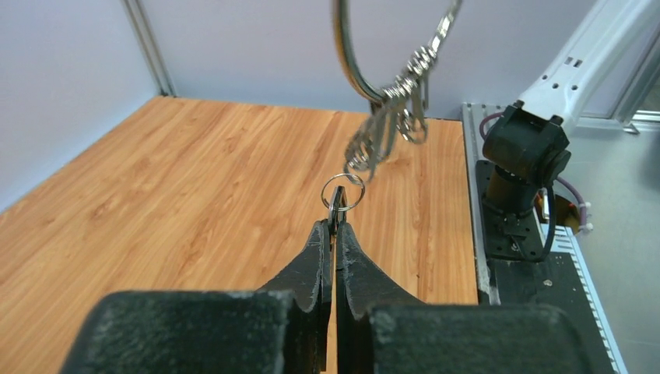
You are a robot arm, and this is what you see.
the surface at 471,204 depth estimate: 50.0 cm
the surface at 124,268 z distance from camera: 43.2 cm
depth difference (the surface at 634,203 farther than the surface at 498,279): 8.3 cm
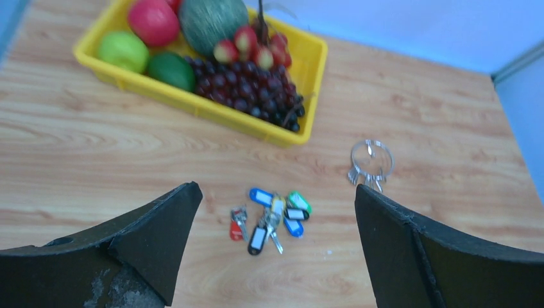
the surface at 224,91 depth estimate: 41.5 cm
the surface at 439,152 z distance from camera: 62.1 cm
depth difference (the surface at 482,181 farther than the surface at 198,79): 17.5 cm
